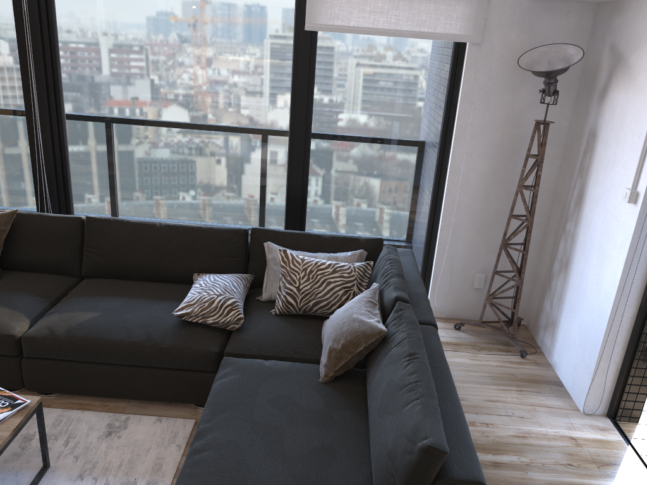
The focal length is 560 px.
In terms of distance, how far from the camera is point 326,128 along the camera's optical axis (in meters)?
3.55

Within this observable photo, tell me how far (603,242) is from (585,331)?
496 mm

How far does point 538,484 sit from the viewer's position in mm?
2460

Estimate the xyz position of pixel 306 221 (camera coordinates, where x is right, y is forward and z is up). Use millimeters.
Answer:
(-113, 3770, 200)

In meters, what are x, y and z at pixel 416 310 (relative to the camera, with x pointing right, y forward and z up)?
(0.44, 2.66, -0.28)

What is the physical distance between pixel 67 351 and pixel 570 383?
265 centimetres

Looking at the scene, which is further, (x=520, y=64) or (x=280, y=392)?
(x=520, y=64)

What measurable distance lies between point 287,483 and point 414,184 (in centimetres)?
228

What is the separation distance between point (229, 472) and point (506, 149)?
255 cm

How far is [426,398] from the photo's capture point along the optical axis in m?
1.84

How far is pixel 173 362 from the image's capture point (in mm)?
2659

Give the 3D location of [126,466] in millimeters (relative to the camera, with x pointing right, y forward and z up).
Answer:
(-838, 2378, -914)

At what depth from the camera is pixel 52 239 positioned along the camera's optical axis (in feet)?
10.6

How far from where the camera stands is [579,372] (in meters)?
3.03

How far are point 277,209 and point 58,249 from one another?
1.35 metres

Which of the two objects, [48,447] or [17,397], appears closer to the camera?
[17,397]

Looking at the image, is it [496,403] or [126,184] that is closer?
[496,403]

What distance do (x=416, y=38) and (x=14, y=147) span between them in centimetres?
266

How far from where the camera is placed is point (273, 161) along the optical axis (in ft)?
11.9

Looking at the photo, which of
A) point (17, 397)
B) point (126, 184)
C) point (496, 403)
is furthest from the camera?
point (126, 184)

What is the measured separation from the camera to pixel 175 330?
2.74m

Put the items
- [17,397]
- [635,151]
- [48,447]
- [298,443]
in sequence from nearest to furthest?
[298,443]
[17,397]
[48,447]
[635,151]

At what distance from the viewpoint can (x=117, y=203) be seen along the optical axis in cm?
377
